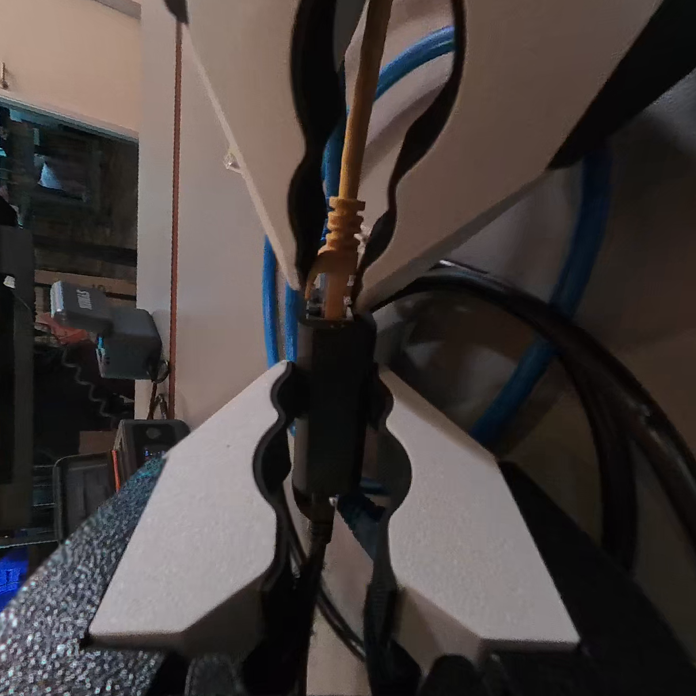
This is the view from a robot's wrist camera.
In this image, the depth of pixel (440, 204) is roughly 9 centimetres.
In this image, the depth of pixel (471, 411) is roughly 14 centimetres.
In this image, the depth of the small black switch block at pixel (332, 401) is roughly 13 centimetres.
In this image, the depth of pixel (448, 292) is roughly 15 centimetres.
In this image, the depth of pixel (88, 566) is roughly 7 centimetres.
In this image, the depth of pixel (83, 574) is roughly 6 centimetres.
